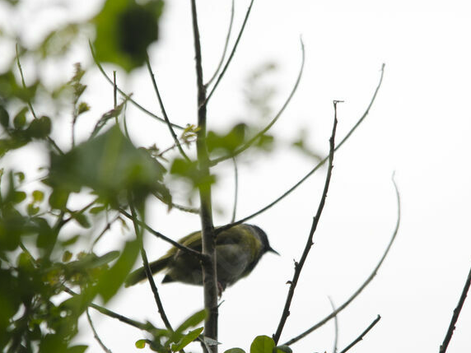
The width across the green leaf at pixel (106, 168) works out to 4.3 centimeters.
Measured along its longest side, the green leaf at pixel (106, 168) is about 6.5 centimeters.
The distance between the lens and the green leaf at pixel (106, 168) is 45.5 centimeters.
